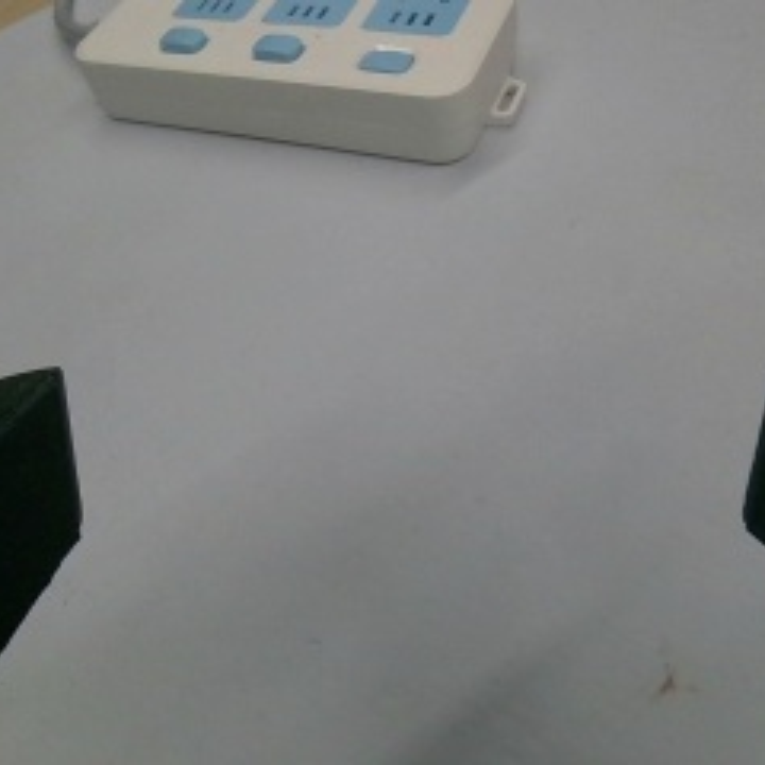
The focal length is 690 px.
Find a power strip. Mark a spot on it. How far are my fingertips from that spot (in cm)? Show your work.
Where the fingertips would meet: pixel (419, 428), depth ≈ 11.4 cm
Power strip: pixel (298, 71), depth ≈ 23.9 cm
Forward = object depth − fingertip depth = 23.9 − 11.4 = 12.5 cm
Right of the fingertips ≈ -3.1 cm
Down from the fingertips ≈ -11.5 cm
Straight-line distance = √(forward² + right² + down²) = √(12.5² + (-3.1)² + (-11.5)²) = 17.3 cm
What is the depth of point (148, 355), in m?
0.219
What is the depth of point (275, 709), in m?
0.156
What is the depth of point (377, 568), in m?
0.170
